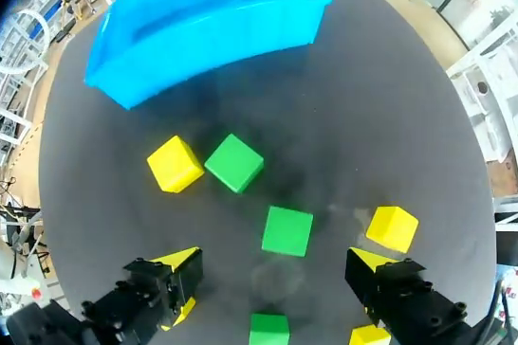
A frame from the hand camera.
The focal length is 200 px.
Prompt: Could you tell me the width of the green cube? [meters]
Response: approximately 0.029m

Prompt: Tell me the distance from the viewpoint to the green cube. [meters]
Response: approximately 0.124m

